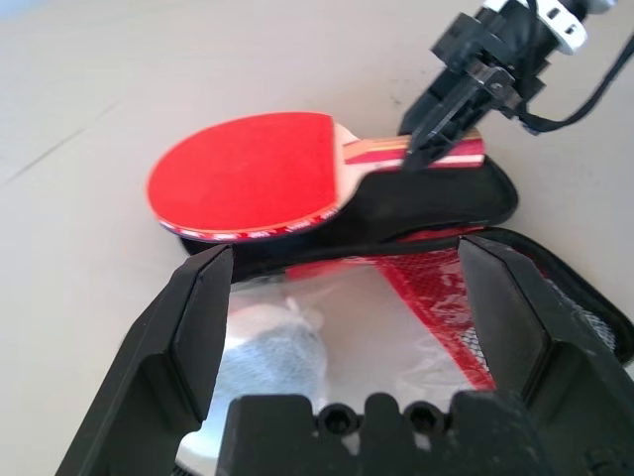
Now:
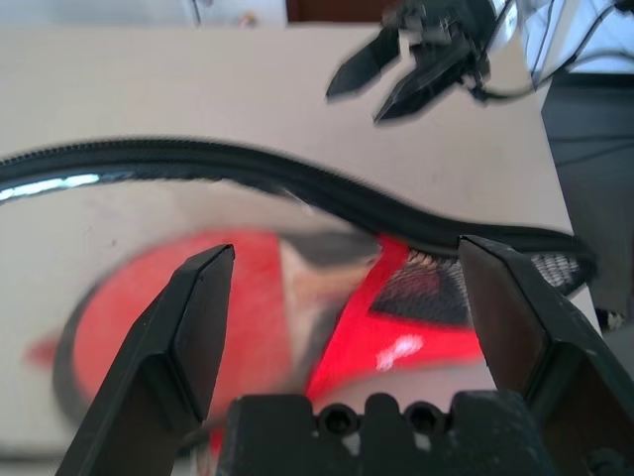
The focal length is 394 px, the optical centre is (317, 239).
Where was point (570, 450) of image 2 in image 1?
on the gripper
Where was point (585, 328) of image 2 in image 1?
on the gripper
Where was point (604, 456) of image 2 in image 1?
on the gripper
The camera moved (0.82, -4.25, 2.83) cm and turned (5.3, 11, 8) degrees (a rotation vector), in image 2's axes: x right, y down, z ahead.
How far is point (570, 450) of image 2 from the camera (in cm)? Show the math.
Same point in image 1: it moves with the camera, so can't triangulate
Estimated depth ≈ 7.6 cm
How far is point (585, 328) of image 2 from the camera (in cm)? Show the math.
Same point in image 1: it moves with the camera, so can't triangulate
Estimated depth ≈ 8.1 cm
